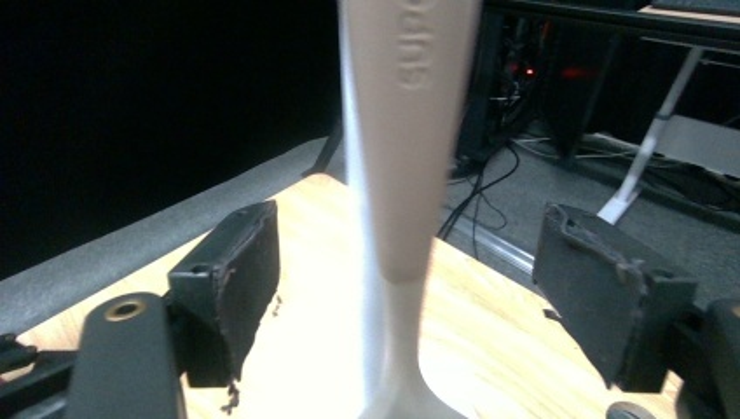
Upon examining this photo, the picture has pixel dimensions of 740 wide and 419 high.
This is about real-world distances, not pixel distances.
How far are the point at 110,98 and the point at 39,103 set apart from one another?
0.528 ft

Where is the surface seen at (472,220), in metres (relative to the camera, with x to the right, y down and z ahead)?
(0.381, 0.044, 1.407)

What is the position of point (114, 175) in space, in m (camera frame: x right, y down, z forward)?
(-0.805, -0.106, 1.189)

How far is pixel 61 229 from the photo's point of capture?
1.16 meters

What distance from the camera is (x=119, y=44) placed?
3.416 feet

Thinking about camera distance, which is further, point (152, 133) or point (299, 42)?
point (299, 42)

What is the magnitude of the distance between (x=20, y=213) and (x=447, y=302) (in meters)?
1.25

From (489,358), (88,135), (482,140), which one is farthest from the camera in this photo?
(482,140)

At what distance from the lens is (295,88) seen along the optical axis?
1.50m

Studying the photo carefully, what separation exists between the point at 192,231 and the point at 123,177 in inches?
11.76

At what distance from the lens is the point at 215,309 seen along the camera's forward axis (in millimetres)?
69

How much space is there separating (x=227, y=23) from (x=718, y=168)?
1647mm

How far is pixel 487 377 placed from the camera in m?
0.39

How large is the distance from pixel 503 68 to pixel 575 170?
541 millimetres

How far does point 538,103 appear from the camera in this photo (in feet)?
6.20

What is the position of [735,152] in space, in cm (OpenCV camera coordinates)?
(113.4, -17.4, 116.9)

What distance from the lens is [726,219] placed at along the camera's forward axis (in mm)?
1380

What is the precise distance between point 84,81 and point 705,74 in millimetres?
1919

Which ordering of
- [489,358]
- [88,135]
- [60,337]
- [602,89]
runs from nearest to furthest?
1. [489,358]
2. [60,337]
3. [88,135]
4. [602,89]

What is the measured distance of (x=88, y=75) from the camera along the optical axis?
1.02m

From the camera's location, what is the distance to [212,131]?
134.6 centimetres

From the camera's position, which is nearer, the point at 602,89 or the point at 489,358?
the point at 489,358

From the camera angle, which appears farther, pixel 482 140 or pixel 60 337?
pixel 482 140
